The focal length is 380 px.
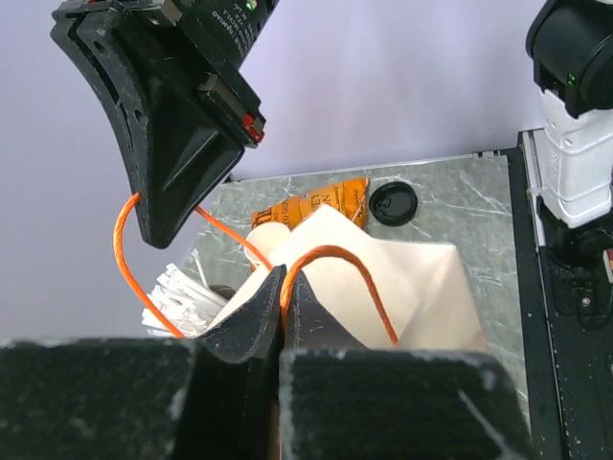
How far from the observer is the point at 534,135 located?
74.0 cm

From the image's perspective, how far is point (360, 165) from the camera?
0.92 meters

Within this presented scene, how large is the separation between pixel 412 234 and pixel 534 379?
30.8 centimetres

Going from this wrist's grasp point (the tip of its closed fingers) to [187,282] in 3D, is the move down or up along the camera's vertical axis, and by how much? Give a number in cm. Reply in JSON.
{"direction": "down", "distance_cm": 5.9}

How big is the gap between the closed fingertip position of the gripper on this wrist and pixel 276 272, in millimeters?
15

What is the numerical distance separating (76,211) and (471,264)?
2.298 ft

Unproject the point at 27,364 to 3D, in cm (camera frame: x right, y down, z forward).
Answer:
(-2.5, 1.2, 3.3)

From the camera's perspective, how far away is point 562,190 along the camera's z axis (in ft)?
1.42

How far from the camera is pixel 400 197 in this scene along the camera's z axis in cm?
74.9

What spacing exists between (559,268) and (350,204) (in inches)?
15.27

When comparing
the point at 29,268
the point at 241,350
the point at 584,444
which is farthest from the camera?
the point at 29,268

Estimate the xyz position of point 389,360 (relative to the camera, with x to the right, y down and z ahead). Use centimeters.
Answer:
(0.7, 1.1, 3.3)

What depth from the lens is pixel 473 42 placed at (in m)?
0.62

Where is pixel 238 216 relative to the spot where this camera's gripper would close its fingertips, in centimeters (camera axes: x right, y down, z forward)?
(-15.9, -5.8, 78.3)

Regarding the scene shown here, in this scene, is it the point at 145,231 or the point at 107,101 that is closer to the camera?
the point at 107,101

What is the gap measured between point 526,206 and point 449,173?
0.16 metres

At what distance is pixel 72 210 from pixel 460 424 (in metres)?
0.76

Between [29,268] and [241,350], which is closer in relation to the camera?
[241,350]

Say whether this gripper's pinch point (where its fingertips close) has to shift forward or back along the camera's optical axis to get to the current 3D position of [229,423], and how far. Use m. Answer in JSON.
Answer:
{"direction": "back", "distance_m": 0.098}

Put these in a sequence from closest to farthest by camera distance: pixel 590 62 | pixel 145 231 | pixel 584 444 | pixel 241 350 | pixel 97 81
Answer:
pixel 241 350
pixel 97 81
pixel 145 231
pixel 590 62
pixel 584 444

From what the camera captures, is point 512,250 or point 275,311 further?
point 512,250

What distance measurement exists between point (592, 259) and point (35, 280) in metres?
0.86

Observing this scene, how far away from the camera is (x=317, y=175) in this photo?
2.990ft

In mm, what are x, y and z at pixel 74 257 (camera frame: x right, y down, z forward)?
(-411, 44, 661)

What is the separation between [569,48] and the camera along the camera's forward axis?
0.30 meters

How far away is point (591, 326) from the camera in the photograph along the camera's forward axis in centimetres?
52.0

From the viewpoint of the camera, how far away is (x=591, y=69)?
288 mm
